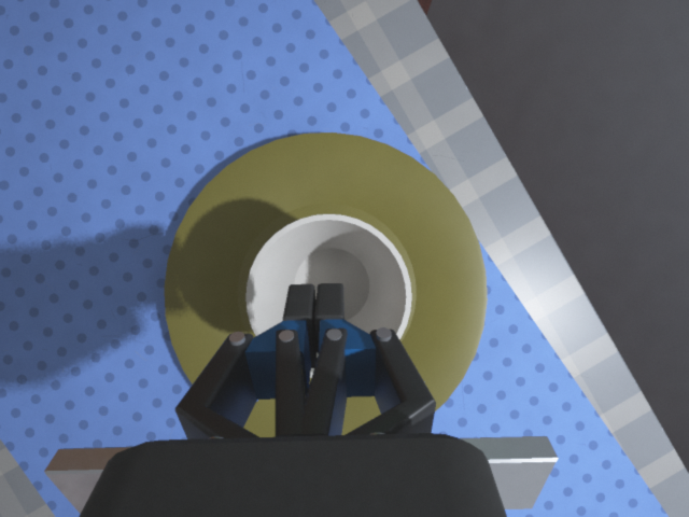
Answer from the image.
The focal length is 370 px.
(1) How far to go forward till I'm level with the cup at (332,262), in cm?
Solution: Along where the gripper points, the separation between its tips and the cup at (332,262) is 11.9 centimetres.
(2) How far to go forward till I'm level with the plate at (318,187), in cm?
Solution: Along where the gripper points, the separation between its tips and the plate at (318,187) is 14.9 centimetres.
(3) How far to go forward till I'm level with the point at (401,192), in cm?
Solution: Along where the gripper points, the separation between its tips and the point at (401,192) is 14.4 centimetres.
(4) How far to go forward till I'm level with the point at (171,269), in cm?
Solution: Along where the gripper points, the separation between its tips and the point at (171,269) is 11.1 centimetres.
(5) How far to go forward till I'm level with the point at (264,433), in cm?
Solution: Along where the gripper points, the separation between its tips and the point at (264,433) is 4.8 centimetres.
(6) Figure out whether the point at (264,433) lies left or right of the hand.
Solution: To grasp the point at (264,433), the jaws have to slide left.
